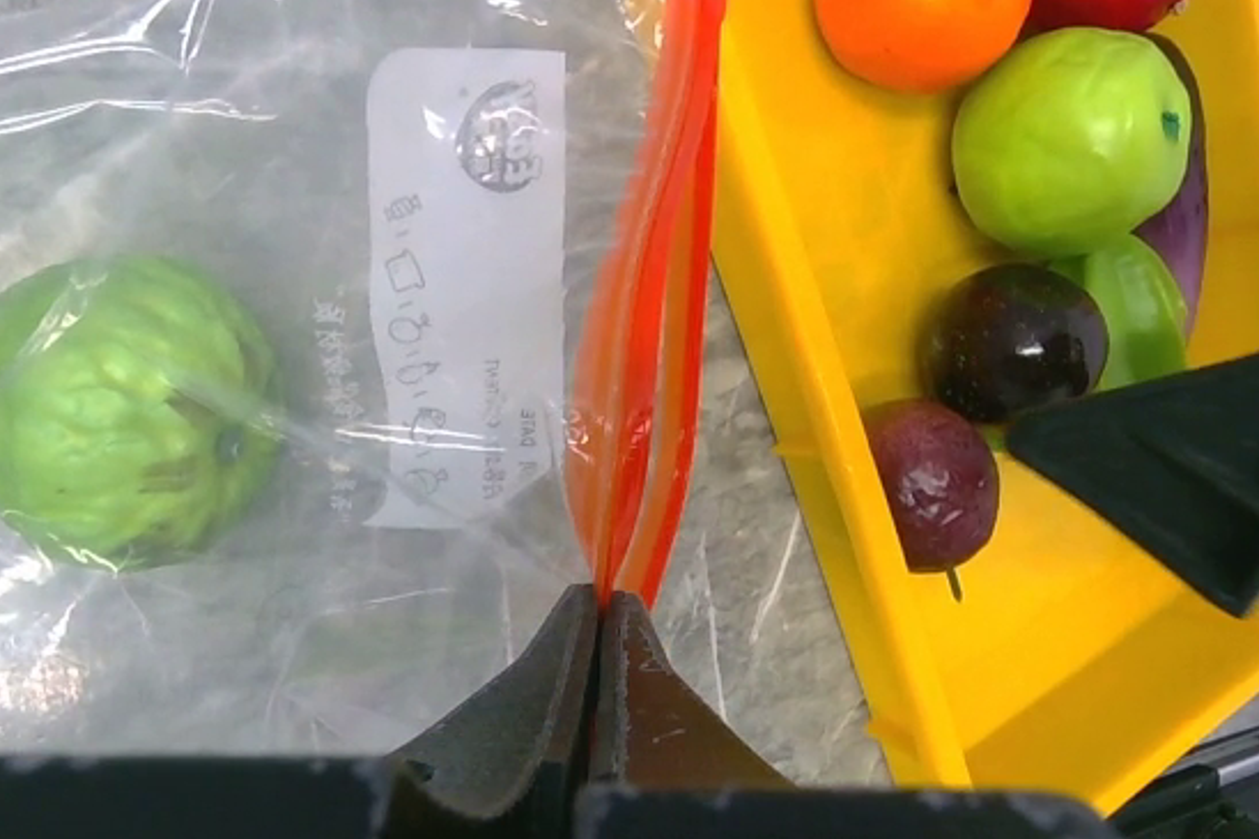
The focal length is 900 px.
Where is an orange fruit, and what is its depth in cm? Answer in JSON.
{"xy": [910, 17], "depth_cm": 29.1}
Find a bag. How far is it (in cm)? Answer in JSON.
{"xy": [435, 178], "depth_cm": 28.2}
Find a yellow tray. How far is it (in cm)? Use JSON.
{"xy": [1078, 670], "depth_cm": 42.8}
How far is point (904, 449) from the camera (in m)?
0.313
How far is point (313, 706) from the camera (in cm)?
28.7
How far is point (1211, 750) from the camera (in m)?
0.487
